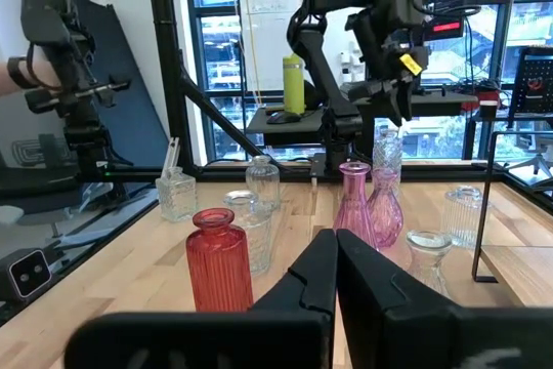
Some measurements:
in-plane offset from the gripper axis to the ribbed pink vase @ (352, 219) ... 0.042 meters to the right; 0.116 meters down
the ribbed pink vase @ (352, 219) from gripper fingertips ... 0.279 meters
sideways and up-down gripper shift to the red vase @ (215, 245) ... 0.086 meters to the left; 0.086 meters down
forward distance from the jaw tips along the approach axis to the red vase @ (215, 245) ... 0.143 meters
